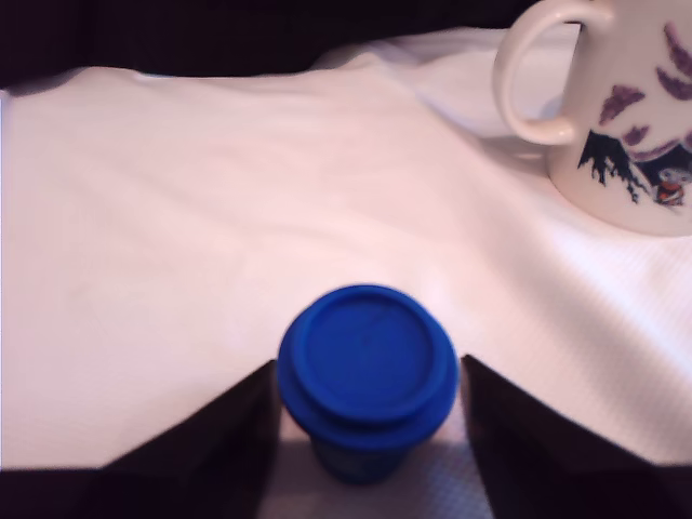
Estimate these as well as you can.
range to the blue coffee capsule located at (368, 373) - 3.7 in.
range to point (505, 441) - 3.9 in.
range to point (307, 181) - 8.4 in.
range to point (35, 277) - 6.8 in.
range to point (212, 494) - 3.4 in.
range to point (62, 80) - 10.4 in.
